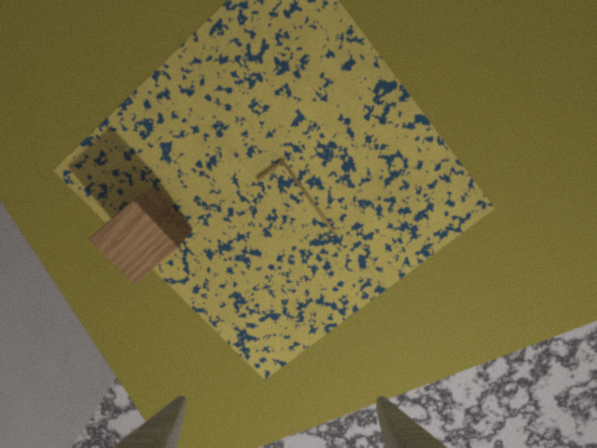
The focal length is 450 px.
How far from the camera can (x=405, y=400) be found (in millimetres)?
1324

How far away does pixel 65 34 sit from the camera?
0.390m

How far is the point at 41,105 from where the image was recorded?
407 mm

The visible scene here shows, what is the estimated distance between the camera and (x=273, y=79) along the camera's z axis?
400 mm

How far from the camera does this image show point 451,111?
0.408 m

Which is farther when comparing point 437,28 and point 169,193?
point 169,193

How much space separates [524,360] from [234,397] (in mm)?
1083

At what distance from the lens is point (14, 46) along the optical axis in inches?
15.48

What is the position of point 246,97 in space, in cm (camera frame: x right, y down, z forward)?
(-4.6, -11.3, 40.5)

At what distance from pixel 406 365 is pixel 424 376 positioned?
0.083 ft

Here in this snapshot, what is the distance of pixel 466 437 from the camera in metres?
1.360

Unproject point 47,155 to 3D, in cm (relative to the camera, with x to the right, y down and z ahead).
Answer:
(-23.4, -6.4, 42.0)

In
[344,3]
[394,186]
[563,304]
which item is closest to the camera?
[344,3]

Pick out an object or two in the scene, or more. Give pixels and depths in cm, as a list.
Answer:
- hex key [301, 188]: 42.5 cm
- block [142, 234]: 38.4 cm

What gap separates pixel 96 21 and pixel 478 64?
33.3 cm

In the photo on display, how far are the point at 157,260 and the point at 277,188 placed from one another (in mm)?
127

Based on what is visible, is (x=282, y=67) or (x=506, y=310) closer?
(x=282, y=67)

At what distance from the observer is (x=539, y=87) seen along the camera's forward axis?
402mm
